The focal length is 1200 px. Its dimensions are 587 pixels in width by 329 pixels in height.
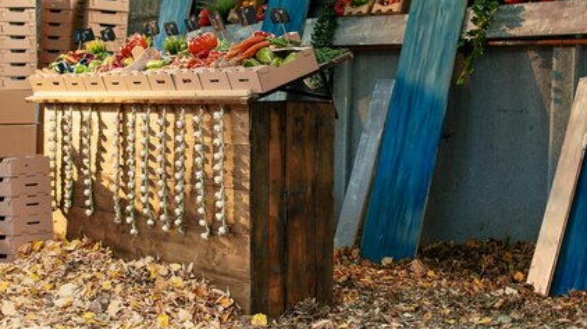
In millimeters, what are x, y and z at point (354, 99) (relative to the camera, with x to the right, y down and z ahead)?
(445, -481, 8844)

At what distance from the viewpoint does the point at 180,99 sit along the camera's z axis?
20.7 feet

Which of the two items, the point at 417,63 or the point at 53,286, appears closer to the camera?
the point at 53,286

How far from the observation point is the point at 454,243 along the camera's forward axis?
26.6ft

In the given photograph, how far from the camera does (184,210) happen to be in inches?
255

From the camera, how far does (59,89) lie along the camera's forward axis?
25.0 ft

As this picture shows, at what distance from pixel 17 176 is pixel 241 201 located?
2154mm

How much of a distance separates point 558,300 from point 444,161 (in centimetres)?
184

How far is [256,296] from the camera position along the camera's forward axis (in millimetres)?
6114

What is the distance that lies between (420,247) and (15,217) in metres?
2.71

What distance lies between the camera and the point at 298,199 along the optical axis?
247 inches

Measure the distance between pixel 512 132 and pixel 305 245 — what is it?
2083 mm

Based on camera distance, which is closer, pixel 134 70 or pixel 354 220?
pixel 134 70

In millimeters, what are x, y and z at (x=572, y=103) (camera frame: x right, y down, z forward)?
(1685, -371, 7325)

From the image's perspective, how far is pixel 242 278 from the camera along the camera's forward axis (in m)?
6.09

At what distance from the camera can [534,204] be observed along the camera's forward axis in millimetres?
7671

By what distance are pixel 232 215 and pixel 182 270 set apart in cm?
53

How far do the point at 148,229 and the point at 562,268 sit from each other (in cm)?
235

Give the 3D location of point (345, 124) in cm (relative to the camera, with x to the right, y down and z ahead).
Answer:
(38, -30, 882)

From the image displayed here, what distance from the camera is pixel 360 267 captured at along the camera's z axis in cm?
781

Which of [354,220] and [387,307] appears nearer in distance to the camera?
[387,307]
